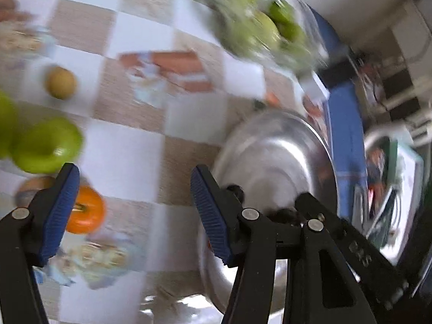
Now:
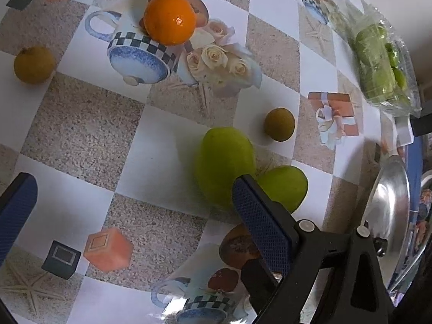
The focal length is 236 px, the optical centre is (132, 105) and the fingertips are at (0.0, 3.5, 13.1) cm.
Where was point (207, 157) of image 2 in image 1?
out of view
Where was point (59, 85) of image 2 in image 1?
out of view
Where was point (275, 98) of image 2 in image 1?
[70, 63]
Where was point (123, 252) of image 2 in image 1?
out of view
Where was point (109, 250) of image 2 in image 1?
out of view
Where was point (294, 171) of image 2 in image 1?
[60, 126]
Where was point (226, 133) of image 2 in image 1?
out of view
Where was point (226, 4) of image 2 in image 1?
out of view
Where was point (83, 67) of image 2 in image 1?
out of view
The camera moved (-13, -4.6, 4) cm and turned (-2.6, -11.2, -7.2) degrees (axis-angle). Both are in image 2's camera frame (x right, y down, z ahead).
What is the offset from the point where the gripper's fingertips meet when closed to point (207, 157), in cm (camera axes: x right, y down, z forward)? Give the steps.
In image 1: out of view, so can't triangulate
Depth ≈ 12.6 cm
Right of the camera ≈ 4.2 cm
Down from the camera ≈ 2.9 cm
Offset = (right, down, depth) - fingertips = (4.2, 2.9, 12.6) - (0.0, 3.5, 13.1) = (4.2, -0.6, -0.5) cm
If I closed now, would that point be between the fingertips? maybe
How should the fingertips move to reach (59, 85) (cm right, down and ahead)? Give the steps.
In image 1: out of view, so can't triangulate
Depth ≈ 15.4 cm
Right of the camera ≈ -4.9 cm
Down from the camera ≈ -1.4 cm
Offset = (right, down, depth) - fingertips = (-4.9, -1.4, 15.4) - (0.0, 3.5, 13.1) = (-4.9, -4.9, 2.3) cm
If I closed now, would that point be between the fingertips? no
